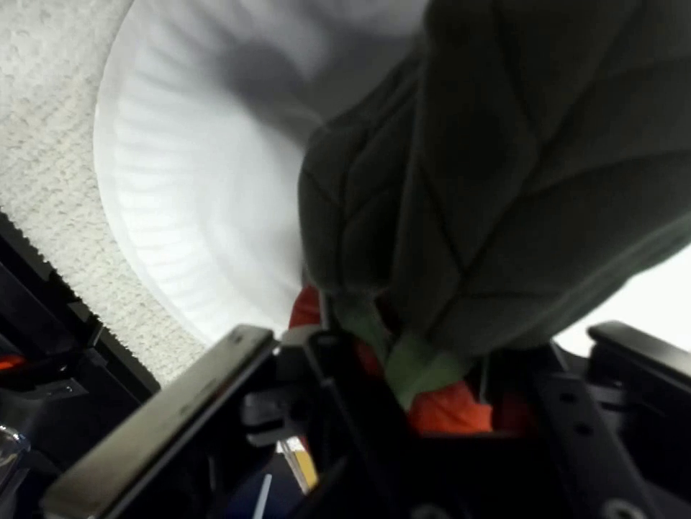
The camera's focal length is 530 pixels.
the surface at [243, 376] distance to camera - 109 mm
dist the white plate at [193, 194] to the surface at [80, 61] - 56 mm
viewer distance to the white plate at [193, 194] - 191 mm
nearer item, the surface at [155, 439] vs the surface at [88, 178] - the surface at [155, 439]
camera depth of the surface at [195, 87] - 160 mm
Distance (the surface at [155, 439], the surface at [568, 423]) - 71 mm
